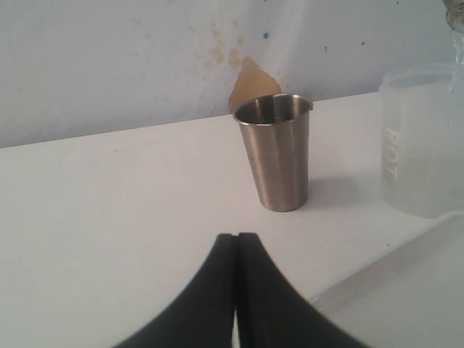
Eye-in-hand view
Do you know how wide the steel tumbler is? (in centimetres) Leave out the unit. 7.1
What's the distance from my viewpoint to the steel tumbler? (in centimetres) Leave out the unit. 38.9
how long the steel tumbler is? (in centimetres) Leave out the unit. 14.1
